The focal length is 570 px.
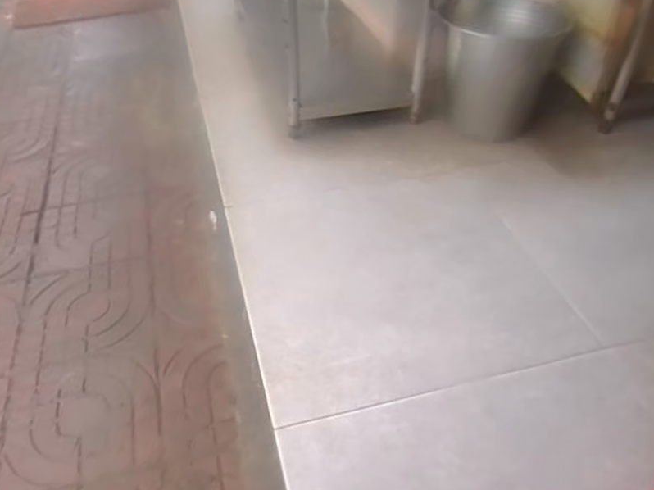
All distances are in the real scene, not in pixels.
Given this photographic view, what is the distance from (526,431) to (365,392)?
0.826ft

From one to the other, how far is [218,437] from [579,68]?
1.072m

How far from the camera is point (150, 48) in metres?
1.936

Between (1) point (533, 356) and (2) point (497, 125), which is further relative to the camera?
(2) point (497, 125)

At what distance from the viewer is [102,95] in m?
1.775

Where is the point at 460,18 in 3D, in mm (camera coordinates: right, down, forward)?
(323, -549, 1370)

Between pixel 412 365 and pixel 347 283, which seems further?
pixel 347 283

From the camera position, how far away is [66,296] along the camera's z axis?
3.732ft

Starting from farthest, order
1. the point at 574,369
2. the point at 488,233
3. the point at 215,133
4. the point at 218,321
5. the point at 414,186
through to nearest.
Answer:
the point at 215,133 → the point at 414,186 → the point at 488,233 → the point at 218,321 → the point at 574,369

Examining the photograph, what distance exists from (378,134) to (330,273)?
1.648ft

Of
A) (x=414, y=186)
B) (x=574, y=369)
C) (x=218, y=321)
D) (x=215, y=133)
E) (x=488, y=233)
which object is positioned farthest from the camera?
(x=215, y=133)

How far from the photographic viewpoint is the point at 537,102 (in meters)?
1.357

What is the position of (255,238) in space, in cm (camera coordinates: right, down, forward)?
(-14.9, -1.4, 118.2)

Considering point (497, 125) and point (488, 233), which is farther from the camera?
point (497, 125)

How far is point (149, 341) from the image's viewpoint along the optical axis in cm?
105.5

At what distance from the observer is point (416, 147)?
140.9 centimetres

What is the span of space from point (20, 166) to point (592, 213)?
1.389 metres

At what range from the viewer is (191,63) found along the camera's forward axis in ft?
5.885

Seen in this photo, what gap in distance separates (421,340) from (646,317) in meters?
0.381

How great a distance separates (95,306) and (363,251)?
54.6 cm

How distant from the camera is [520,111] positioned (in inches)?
52.63

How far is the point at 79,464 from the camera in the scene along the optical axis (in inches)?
34.67

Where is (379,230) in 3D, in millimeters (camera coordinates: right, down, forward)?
(113, -31, 1228)
